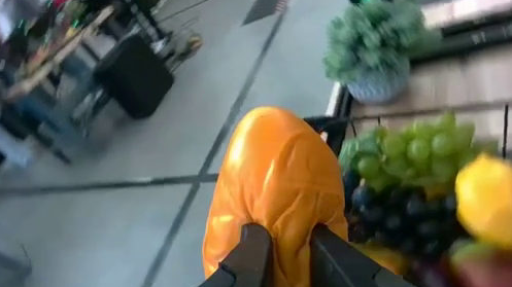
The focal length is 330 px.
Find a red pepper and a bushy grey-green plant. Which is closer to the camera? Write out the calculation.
Red pepper: at (492, 276), depth ≈ 20.7 cm
Bushy grey-green plant: at (378, 35), depth ≈ 43.2 cm
Compare the depths: 20.7 < 43.2
Answer: red pepper
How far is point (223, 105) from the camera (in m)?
2.711
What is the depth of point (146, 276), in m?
1.826
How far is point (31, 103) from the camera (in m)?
2.871
